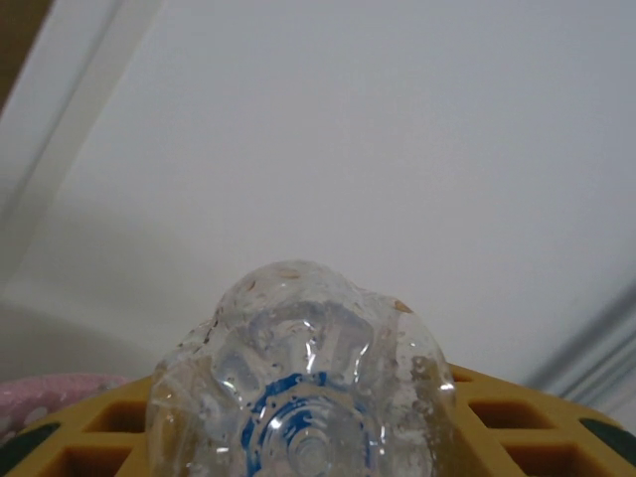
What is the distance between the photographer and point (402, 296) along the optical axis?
0.59 metres

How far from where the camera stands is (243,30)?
35.7cm

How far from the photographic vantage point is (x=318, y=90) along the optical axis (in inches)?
15.84

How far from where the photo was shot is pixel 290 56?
14.91 inches

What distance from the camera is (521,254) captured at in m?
0.62

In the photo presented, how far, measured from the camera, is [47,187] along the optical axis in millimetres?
376

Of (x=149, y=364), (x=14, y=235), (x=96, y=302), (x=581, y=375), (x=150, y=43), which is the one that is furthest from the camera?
(x=581, y=375)

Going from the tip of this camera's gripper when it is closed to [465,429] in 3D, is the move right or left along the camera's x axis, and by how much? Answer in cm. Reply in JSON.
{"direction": "right", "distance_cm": 2.5}

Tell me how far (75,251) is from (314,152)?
11.15 inches

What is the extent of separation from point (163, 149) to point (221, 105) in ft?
0.24

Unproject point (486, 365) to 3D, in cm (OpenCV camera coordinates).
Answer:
(33.6, 25.2, 75.0)

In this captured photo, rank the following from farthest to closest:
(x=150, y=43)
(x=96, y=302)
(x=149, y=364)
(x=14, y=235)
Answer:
(x=149, y=364) > (x=96, y=302) > (x=14, y=235) > (x=150, y=43)

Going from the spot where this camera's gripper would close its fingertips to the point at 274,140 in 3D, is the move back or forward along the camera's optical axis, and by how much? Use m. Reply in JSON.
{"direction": "forward", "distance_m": 0.323}

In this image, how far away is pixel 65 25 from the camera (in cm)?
31.8

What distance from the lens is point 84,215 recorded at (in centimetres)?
40.1

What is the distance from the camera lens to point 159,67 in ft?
1.16

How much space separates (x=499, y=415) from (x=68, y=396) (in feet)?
0.96

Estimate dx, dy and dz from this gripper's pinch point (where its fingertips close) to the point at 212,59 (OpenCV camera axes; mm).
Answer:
(-96, -200, 268)

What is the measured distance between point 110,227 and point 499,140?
0.48m

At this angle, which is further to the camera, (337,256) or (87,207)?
(337,256)

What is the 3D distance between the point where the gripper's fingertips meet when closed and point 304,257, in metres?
0.41

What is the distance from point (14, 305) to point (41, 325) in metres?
0.04

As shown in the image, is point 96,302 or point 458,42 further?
point 96,302

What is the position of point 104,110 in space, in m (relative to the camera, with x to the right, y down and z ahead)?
(-0.196, -0.117, 0.359)

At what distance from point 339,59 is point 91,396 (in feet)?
1.21

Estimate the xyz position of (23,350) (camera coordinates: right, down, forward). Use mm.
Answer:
(-347, 136, 457)

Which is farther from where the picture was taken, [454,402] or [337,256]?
[337,256]
